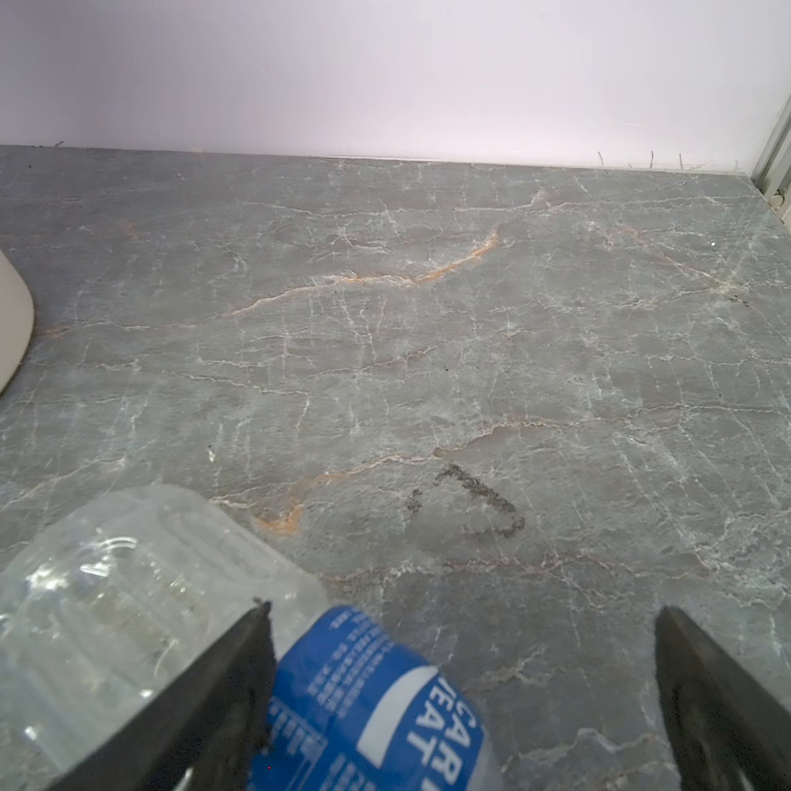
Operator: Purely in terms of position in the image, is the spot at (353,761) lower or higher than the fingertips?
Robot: In the image, the spot at (353,761) appears lower than the fingertips.
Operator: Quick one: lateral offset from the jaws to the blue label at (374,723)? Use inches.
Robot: Roughly 0.7 in left.
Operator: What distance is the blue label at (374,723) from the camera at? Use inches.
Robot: Approximately 3.6 in.
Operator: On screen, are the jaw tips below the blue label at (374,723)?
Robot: No.
